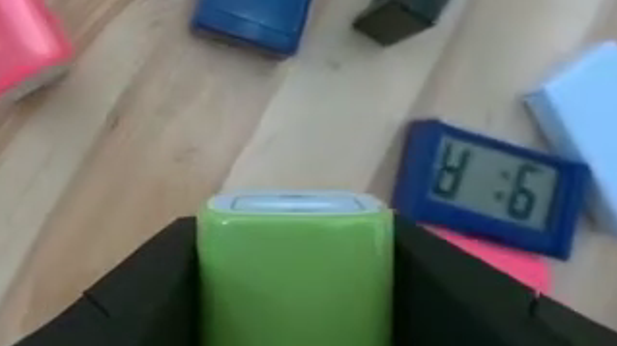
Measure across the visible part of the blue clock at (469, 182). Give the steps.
Physical size: about 6.2 cm
Edge pixels: (400, 163), (577, 212)
Size in pixels = sqrt((577 - 400)^2 + (212 - 163)^2) = 184 px
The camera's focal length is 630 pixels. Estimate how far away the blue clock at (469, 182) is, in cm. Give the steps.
Distance = focal length * physical size / size in pixels = 630 * 6.2 / 184 = 21.2 cm
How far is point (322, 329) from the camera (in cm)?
8.0
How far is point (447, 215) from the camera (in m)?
0.203
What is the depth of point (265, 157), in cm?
20.6
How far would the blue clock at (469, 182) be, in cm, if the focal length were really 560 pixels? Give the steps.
Distance = focal length * physical size / size in pixels = 560 * 6.2 / 184 = 18.9 cm
